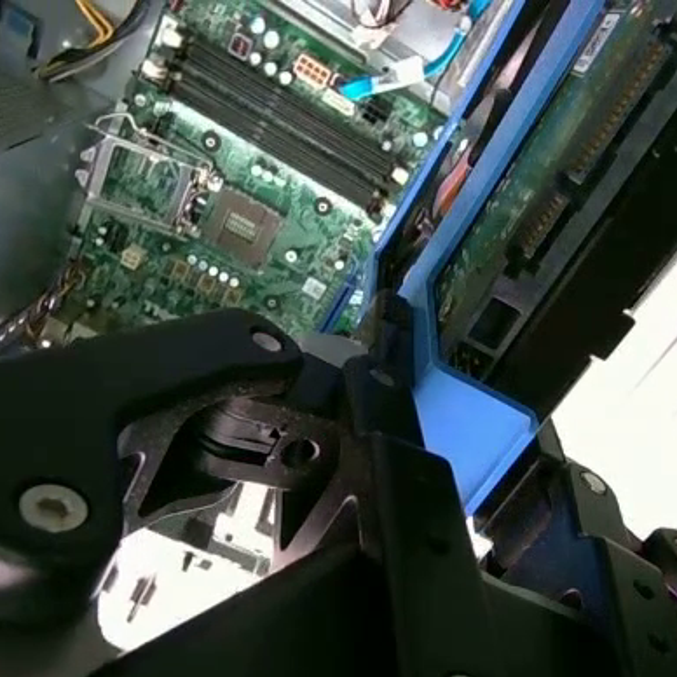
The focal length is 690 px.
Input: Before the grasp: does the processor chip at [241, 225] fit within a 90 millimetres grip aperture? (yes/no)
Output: yes
